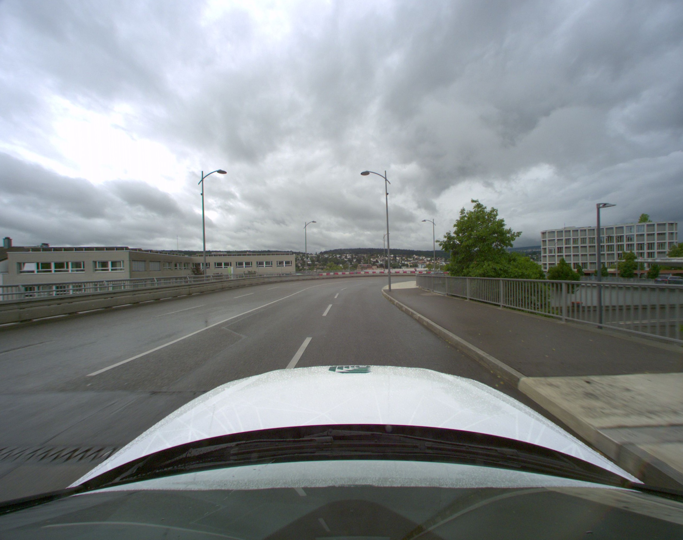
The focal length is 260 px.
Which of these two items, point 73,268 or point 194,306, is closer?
point 194,306

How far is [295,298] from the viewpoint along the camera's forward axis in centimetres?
1453

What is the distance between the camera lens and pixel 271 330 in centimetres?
673

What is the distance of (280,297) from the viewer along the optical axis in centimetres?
1494

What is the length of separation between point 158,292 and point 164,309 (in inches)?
137

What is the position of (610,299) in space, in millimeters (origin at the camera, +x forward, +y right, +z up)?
(42162, 43536, -5041)

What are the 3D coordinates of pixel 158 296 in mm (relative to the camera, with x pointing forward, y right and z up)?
(13430, -9866, -1449)

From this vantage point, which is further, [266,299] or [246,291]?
[246,291]

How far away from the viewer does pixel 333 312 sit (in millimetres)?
9534

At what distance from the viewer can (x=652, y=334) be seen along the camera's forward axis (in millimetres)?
4339

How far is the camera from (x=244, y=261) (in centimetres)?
6493

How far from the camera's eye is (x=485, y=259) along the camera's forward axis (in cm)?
1455

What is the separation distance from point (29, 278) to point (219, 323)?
161 ft

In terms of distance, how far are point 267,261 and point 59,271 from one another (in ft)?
118

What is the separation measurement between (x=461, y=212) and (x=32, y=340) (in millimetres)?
16018

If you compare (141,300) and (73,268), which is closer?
(141,300)

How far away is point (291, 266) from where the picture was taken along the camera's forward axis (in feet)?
222

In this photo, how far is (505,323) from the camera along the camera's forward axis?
622cm

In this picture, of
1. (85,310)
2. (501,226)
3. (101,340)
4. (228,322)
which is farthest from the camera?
(501,226)

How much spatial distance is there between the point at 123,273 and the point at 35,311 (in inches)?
1463

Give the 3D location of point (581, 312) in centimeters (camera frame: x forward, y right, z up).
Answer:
(569, 523, -97)

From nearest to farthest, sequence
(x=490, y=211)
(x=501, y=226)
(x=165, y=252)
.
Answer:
(x=501, y=226)
(x=490, y=211)
(x=165, y=252)

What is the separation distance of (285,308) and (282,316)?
194 cm
